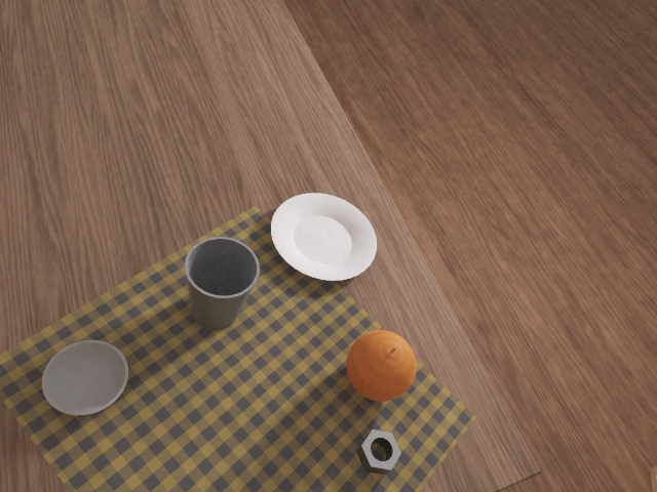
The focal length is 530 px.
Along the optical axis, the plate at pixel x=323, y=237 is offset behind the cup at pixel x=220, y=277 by 10.8 centimetres.
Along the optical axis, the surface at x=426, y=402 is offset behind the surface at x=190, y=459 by 10.1 centimetres.
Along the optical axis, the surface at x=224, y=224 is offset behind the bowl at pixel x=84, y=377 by 16.2 centimetres.
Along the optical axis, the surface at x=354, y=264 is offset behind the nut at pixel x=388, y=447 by 13.4 centimetres.
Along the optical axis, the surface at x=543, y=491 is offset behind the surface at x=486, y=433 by 65.2 centimetres.
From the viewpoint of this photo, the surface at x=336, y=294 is 68.4 centimetres away.
